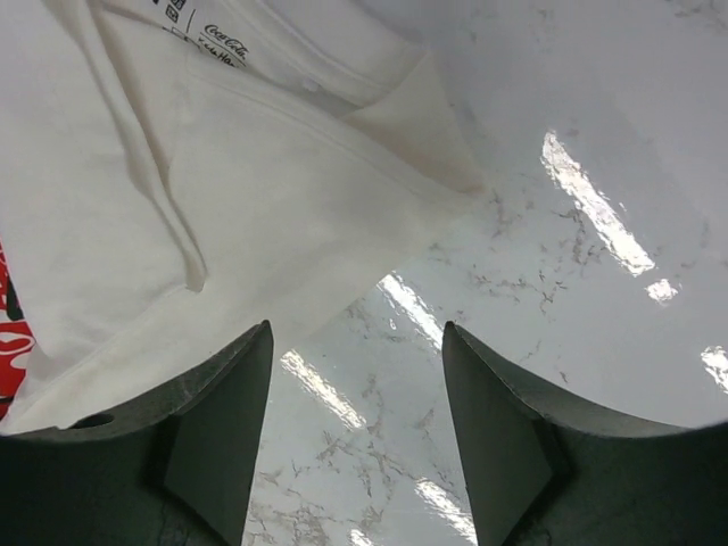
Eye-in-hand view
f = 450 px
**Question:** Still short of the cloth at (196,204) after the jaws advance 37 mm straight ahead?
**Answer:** Yes

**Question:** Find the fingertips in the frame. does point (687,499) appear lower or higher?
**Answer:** Lower

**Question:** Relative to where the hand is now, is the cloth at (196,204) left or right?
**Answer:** Left

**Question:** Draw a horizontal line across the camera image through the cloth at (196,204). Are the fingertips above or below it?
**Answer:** Below

